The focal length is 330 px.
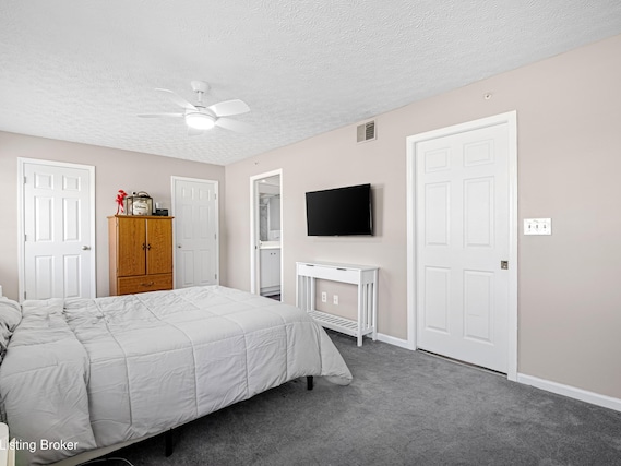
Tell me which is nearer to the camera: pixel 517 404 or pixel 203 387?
pixel 203 387

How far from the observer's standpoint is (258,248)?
218 inches

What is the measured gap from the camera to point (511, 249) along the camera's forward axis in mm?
2706

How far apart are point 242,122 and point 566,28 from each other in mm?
2966

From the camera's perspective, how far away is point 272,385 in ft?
7.10

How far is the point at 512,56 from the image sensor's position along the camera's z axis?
8.17 ft

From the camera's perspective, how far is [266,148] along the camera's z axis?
16.5 ft

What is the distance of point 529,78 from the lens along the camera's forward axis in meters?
2.62

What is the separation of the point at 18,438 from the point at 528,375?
322 centimetres

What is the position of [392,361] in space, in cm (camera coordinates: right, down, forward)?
(77, 122, 309)

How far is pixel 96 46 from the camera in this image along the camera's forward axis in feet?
7.42

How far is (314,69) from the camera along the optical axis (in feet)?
8.67

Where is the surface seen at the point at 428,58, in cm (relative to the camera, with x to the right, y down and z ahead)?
(89, -133, 249)

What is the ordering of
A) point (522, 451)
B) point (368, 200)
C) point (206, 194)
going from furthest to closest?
point (206, 194), point (368, 200), point (522, 451)

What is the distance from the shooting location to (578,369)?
2405 mm

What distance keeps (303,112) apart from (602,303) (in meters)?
3.05

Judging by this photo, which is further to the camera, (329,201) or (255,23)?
(329,201)

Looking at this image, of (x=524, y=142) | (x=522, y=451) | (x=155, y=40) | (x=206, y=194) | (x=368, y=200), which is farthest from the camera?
(x=206, y=194)

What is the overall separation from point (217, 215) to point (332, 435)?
474 centimetres

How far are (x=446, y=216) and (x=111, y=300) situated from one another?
3167 millimetres

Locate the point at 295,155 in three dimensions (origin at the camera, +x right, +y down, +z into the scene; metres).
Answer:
(-0.23, -1.13, 4.73)

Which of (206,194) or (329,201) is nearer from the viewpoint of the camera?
(329,201)

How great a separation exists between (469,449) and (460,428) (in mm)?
197
